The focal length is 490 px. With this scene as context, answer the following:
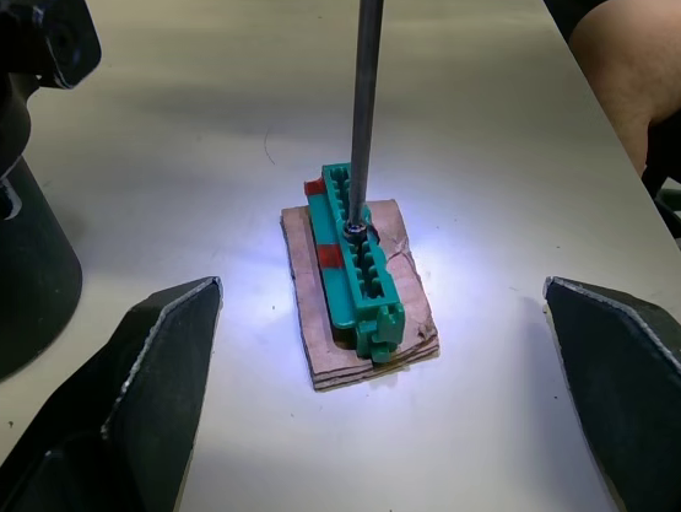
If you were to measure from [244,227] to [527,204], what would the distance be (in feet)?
0.253

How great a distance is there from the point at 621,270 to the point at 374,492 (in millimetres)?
81

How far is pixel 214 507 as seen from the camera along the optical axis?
7.9 centimetres

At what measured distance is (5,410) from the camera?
9.0 cm

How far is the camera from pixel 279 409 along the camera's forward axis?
0.091 meters

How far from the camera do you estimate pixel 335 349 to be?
96 mm

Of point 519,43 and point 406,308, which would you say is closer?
point 406,308

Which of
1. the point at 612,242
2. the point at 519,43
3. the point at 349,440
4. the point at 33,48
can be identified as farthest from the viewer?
the point at 519,43

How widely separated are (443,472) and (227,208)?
84 millimetres

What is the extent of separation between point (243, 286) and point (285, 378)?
0.085ft

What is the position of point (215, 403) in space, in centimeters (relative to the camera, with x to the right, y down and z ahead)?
(-2.4, 2.8, 9.2)

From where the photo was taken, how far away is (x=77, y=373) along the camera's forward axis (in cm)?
6.4

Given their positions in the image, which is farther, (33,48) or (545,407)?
(545,407)

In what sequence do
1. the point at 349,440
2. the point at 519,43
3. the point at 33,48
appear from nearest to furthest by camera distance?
the point at 33,48 → the point at 349,440 → the point at 519,43

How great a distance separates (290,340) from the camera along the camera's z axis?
102mm

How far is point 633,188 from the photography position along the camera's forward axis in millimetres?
137

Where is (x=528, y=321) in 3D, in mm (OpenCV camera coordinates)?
(42, 14, 105)

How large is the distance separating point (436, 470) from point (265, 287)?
0.177 ft

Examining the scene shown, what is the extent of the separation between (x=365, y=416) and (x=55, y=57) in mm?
78

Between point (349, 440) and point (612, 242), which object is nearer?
point (349, 440)

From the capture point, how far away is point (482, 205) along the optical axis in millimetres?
130

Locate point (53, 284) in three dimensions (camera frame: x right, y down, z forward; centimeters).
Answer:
(-5.9, 0.6, 9.7)

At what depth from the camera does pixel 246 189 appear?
0.439 feet
